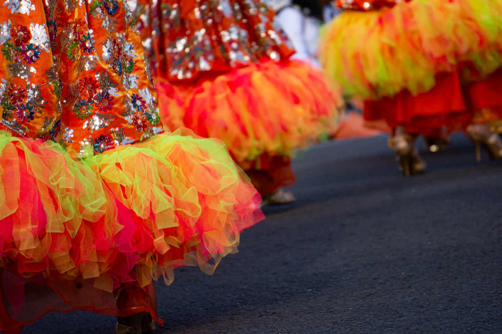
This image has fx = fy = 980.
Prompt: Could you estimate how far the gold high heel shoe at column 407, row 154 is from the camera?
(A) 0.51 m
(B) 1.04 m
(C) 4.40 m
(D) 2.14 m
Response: (C)

